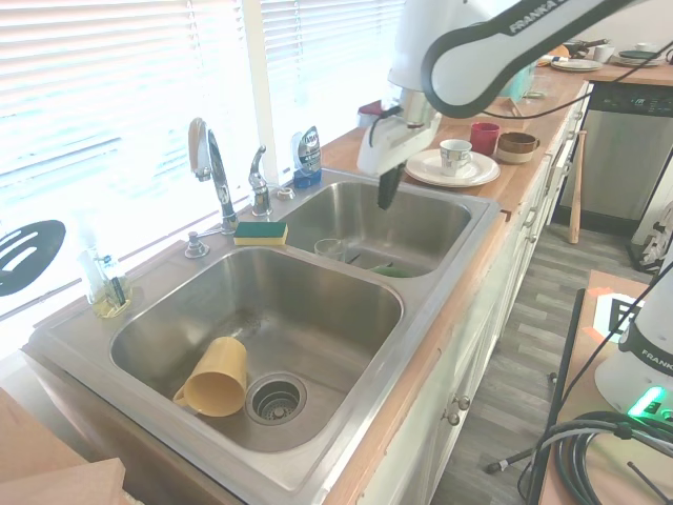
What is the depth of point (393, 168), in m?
0.694
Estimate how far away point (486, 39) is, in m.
0.460
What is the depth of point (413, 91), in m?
0.605
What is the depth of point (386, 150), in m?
0.624
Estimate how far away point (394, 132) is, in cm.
61.6
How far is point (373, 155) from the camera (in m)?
0.616
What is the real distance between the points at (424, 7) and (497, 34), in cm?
13.4
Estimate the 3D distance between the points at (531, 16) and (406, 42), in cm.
17.8
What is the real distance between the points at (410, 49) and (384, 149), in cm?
13.7
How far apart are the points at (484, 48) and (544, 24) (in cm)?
6.1
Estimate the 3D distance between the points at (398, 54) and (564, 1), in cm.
22.3
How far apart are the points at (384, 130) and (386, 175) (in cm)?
11.9
